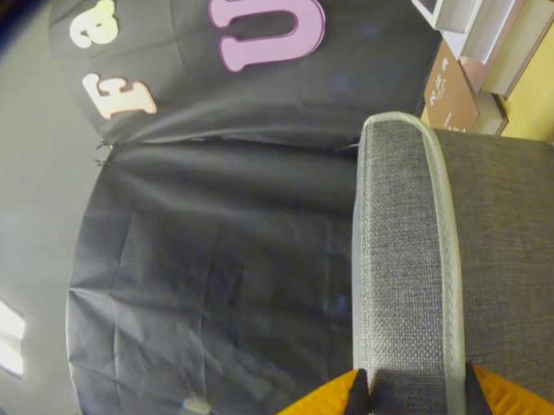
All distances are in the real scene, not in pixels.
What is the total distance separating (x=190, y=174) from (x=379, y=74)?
73.6cm

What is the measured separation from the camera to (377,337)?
0.132 meters

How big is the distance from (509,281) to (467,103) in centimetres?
32.1

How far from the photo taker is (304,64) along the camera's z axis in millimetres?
857

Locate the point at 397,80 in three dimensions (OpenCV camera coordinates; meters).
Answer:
(0.308, -0.437, 0.825)

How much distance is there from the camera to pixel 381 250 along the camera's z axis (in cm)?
15.3

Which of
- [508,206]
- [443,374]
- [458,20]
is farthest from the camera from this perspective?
[458,20]

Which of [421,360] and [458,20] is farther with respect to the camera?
[458,20]

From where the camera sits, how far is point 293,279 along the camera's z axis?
86.7cm

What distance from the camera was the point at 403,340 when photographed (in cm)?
12.3

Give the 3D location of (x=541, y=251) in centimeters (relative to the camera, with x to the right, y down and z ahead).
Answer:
(16.1, 2.8, 14.4)

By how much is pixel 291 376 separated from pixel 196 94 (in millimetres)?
1029

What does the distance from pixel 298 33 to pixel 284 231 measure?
654 mm

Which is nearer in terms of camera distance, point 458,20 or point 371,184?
point 371,184

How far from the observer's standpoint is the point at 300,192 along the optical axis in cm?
101.1

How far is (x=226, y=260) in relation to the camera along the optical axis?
943mm

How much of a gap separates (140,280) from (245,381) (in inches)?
19.70

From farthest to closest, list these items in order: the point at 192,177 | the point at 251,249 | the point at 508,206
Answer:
the point at 192,177, the point at 251,249, the point at 508,206

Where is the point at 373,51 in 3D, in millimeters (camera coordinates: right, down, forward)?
(210, -502, 765)

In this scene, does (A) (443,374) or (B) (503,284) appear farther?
(B) (503,284)

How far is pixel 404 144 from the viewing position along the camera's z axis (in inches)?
7.03

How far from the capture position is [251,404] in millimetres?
710

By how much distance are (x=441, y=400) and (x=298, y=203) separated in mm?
905
